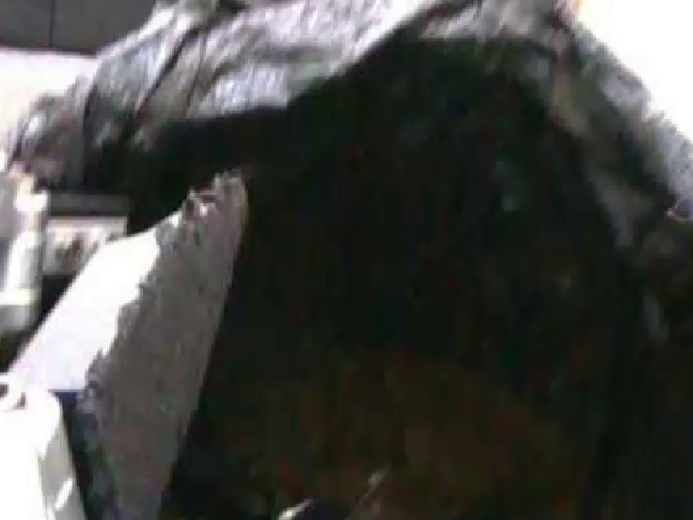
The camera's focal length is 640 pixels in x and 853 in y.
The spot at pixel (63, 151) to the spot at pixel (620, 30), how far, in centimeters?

approximately 83.0 cm

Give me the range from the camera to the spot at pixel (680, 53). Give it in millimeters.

approximately 761 mm

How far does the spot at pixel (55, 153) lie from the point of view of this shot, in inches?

approximately 7.3 in

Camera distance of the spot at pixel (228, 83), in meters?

approximately 0.181 m

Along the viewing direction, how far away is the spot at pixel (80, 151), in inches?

approximately 7.3 in

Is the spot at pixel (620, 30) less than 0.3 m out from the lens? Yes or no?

no

